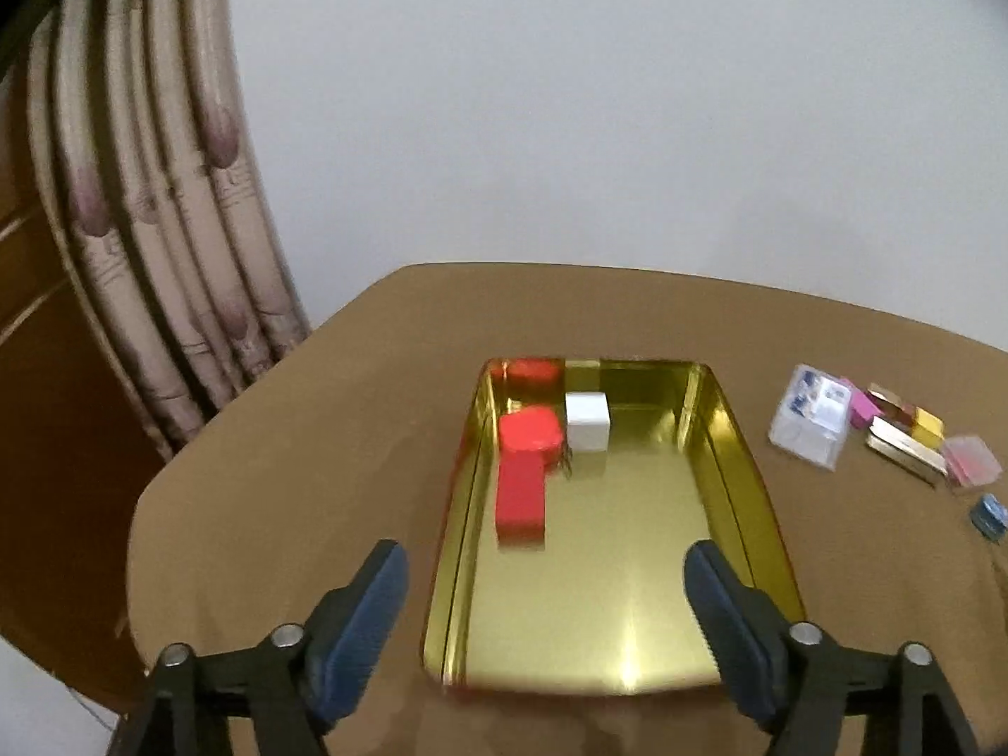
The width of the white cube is 3.4 cm.
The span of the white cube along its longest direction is 4.9 cm.
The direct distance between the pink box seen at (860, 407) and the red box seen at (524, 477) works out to 31.9 cm.
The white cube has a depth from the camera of 33.1 cm.
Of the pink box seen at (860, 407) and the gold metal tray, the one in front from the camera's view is the gold metal tray.
